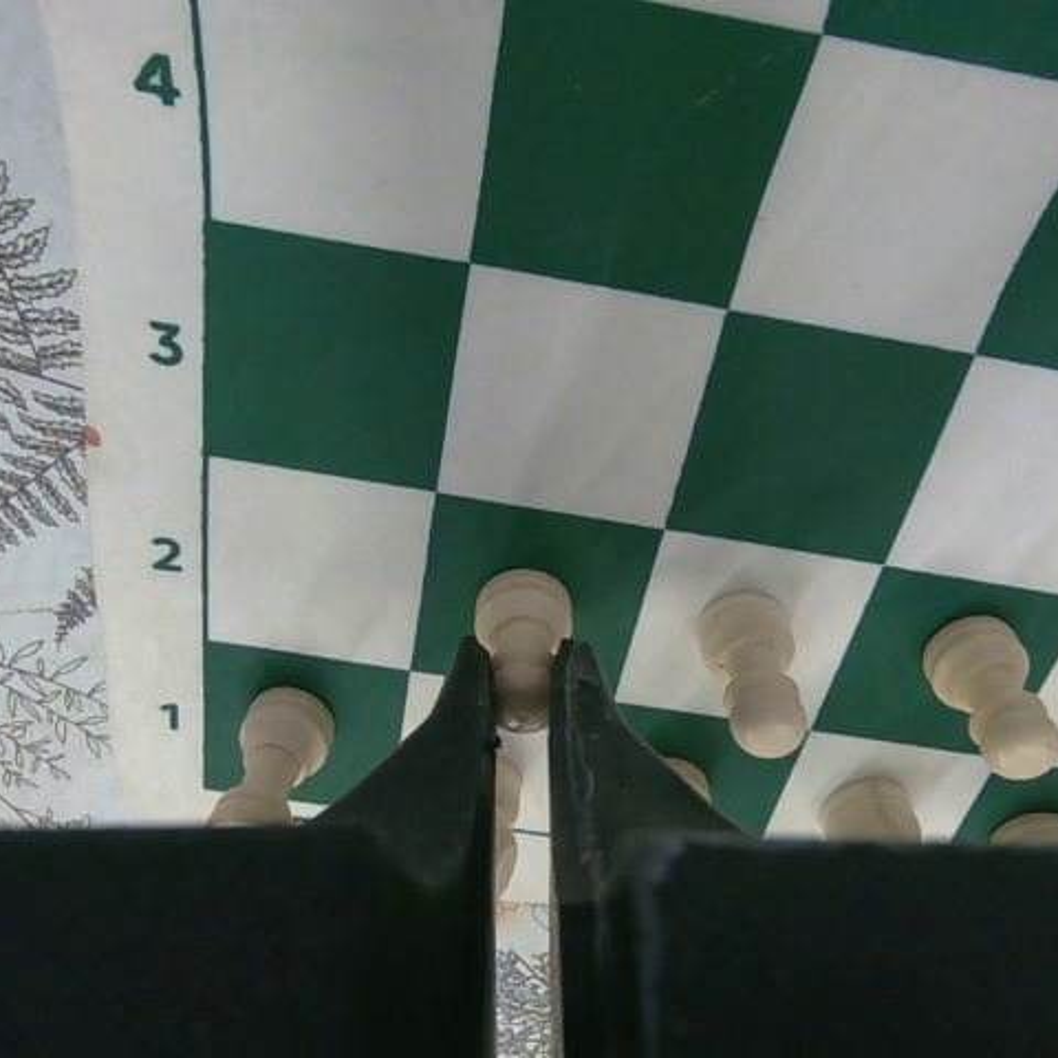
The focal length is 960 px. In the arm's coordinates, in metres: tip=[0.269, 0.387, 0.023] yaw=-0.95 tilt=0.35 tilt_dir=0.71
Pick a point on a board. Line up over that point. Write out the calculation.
Board: pixel (909, 314)
Going straight down, the gripper lands at: (535, 619)
Gap right in the image ~ 0.053 m
Gap up in the image ~ 0.050 m
Image right, in the arm's axes = (cos(yaw), sin(yaw)) = (cos(-0.95), sin(-0.95)) = (0.582, -0.813)
Image up, in the arm's axes = (-sin(yaw), cos(yaw)) = (0.813, 0.582)
Move = gap right * image right + gap up * image up = 0.053 * (0.582, -0.813) + 0.050 * (0.813, 0.582) = (0.071, -0.014) m
New position = tip + move = (0.269, 0.387) + (0.071, -0.014) = (0.340, 0.373) m
Length of the move = sqrt(0.071**2 + (-0.014)**2) = 0.072 m
Lined up before the move (within 0.02 m)? 0.072 >= 0.02, so no
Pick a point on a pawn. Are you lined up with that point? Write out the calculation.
Pawn: pixel (973, 651)
Going straight down, the gripper lands at: (535, 619)
Gap right in the image ~ 0.072 m
Gap up in the image ~ -0.005 m
Image right, in the arm's axes = (cos(yaw), sin(yaw)) = (cos(-0.95), sin(-0.95)) = (0.582, -0.813)
Image up, in the arm's axes = (-sin(yaw), cos(yaw)) = (0.813, 0.582)
Move = gap right * image right + gap up * image up = 0.072 * (0.582, -0.813) + (-0.005) * (0.813, 0.582) = (0.038, -0.061) m
New position = tip + move = (0.269, 0.387) + (0.038, -0.061) = (0.307, 0.326) m
Length of the move = sqrt(0.038**2 + (-0.061)**2) = 0.072 m
Lined up (within 0.02 m)? 0.072 >= 0.02, so no
